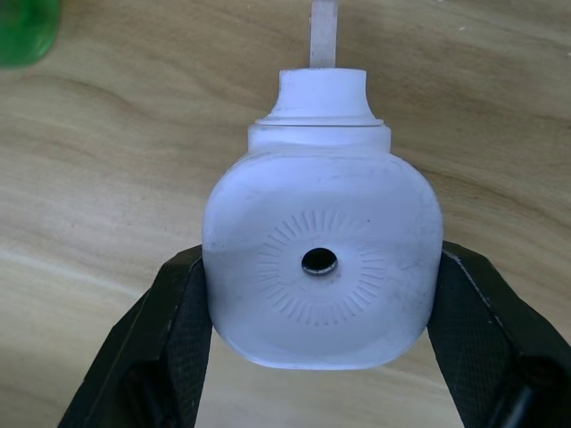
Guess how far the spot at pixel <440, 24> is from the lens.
0.105 m
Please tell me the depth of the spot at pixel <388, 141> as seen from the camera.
0.082 m
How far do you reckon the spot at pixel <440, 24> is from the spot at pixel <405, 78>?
0.018 m
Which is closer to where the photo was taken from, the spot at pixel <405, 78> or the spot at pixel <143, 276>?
the spot at pixel <405, 78>
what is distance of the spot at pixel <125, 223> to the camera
0.132 m
